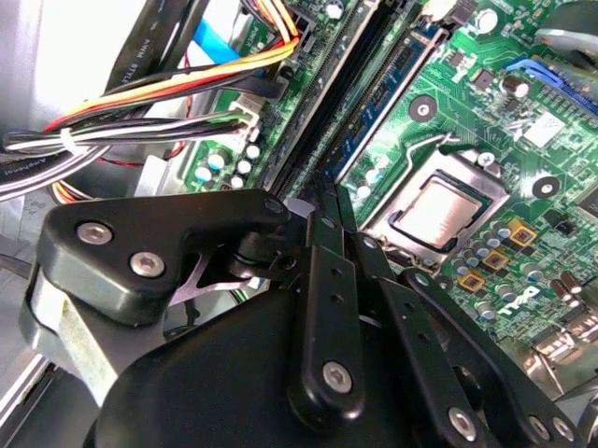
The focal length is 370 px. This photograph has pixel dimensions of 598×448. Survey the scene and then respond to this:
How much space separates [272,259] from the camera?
0.366 ft

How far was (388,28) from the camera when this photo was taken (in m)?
0.142

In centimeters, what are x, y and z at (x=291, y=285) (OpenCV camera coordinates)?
(-0.2, 1.7, 9.7)

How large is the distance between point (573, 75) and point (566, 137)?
0.054 meters

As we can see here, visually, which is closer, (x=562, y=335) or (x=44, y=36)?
(x=44, y=36)

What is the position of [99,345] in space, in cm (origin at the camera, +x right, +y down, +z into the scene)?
(-3.6, 2.2, 6.6)

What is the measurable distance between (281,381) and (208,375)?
14 mm

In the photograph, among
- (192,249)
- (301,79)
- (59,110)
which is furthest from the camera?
(59,110)

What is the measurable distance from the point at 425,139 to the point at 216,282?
113mm

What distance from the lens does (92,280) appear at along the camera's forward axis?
6.8cm

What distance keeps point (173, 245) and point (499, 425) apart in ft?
0.282

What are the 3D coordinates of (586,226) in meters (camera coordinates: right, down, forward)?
(0.148, 0.003, 0.188)

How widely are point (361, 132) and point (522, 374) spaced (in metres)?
0.109

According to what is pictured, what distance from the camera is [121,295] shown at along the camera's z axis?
2.66 inches

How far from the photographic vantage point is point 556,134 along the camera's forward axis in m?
0.163

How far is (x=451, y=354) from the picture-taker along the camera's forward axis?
4.15 inches

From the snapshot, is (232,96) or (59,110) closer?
(232,96)

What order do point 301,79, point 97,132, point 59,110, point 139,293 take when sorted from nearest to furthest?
1. point 139,293
2. point 97,132
3. point 301,79
4. point 59,110

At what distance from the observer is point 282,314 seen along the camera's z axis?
83 millimetres

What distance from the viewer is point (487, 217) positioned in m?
0.183

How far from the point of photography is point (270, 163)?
0.549ft

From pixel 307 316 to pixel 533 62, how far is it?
5.12 inches

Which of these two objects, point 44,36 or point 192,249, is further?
point 44,36
